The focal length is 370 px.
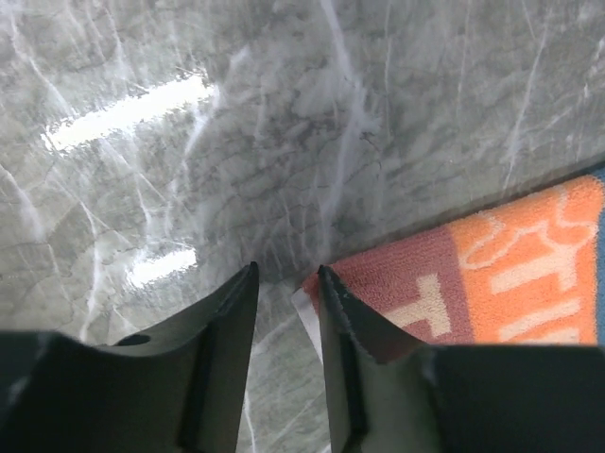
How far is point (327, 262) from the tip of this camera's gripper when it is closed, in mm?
18

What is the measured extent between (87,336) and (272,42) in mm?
137

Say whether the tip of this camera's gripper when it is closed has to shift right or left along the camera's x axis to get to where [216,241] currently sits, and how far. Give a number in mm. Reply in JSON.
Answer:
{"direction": "left", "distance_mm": 27}

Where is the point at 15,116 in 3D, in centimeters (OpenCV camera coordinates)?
(-9.3, -3.7, 11.9)

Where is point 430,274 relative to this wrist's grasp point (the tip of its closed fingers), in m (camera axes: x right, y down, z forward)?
(0.060, 0.001, 0.005)

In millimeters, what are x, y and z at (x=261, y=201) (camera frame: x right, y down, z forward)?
(-15, -10, 142)

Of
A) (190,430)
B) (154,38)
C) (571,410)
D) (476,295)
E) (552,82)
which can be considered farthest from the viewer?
(476,295)

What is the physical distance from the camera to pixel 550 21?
131 millimetres

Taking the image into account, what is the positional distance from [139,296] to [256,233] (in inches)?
2.15

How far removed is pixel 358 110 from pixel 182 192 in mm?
71

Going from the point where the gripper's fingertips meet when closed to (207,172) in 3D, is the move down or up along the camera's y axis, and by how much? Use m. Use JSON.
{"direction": "up", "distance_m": 0.038}

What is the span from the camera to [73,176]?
0.422ft

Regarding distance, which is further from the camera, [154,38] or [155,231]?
[155,231]

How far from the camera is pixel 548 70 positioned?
5.43 inches

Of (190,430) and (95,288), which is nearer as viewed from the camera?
(190,430)

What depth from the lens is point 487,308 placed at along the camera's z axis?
16.4 centimetres

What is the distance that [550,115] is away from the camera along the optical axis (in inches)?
5.70

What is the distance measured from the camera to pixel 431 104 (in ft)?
0.448

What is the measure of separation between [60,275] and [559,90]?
0.205 meters

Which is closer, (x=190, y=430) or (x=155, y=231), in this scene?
(x=190, y=430)

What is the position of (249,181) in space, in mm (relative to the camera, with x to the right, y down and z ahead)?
(-19, -18, 138)

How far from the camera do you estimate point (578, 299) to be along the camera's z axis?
171mm

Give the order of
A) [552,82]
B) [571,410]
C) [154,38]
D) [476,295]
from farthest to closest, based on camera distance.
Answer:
[476,295], [552,82], [154,38], [571,410]

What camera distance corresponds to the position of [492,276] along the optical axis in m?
0.158

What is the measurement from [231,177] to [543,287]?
0.145m

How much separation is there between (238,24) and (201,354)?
0.101 metres

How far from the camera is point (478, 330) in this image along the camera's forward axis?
6.63 inches
